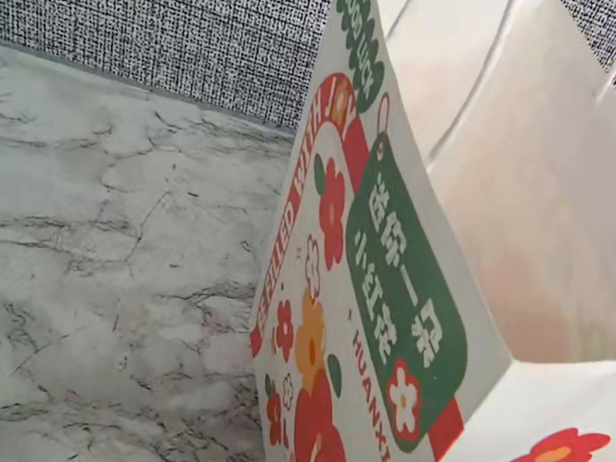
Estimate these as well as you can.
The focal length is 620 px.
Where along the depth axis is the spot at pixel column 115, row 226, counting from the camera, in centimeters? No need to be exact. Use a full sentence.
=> In this image, the depth of the spot at pixel column 115, row 226 is roughly 48 cm.
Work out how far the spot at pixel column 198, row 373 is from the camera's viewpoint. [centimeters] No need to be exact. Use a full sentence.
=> The distance between the lens and the spot at pixel column 198, row 373 is 42 cm.
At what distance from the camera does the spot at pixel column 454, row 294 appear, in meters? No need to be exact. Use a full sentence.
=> Measured from the camera, the spot at pixel column 454, row 294 is 0.17 m away.
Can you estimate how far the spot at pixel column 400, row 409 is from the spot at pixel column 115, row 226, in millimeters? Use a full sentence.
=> Between the spot at pixel column 115, row 226 and the spot at pixel column 400, row 409, the distance is 330 mm.
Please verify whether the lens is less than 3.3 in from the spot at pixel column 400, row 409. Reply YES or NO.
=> NO.
